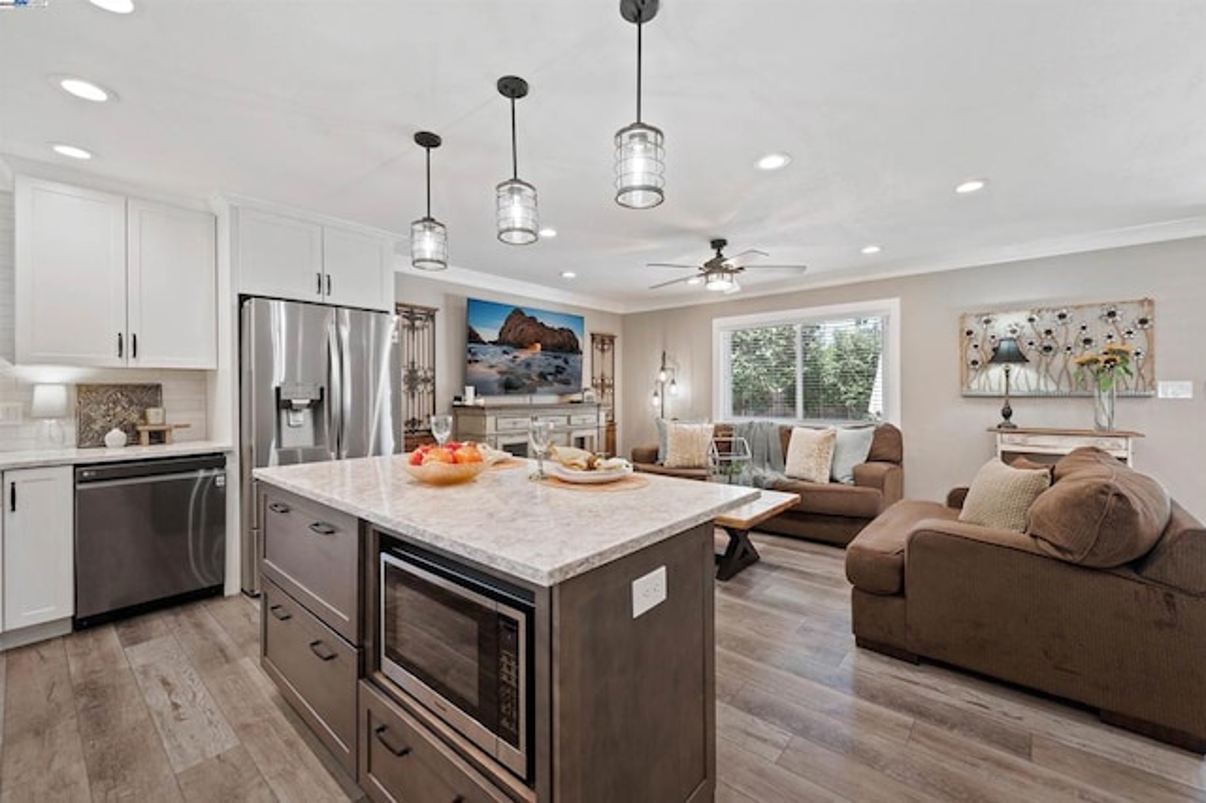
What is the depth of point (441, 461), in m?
1.799
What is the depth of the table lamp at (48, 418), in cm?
306.4
